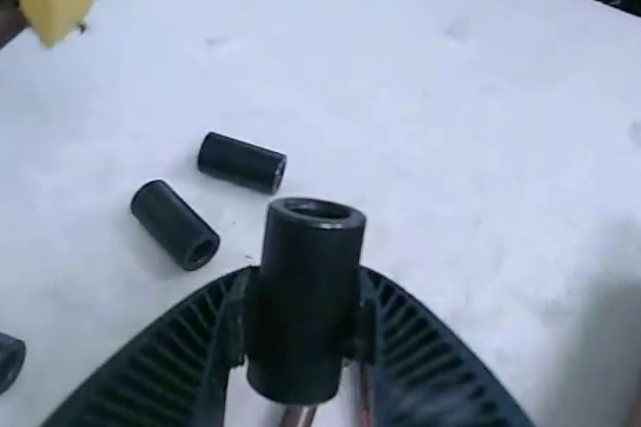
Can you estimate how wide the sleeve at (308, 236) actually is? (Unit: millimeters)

Around 23 millimeters

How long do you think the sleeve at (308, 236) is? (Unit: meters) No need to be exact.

Around 0.04 meters

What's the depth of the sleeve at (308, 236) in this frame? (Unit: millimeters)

Around 116 millimeters

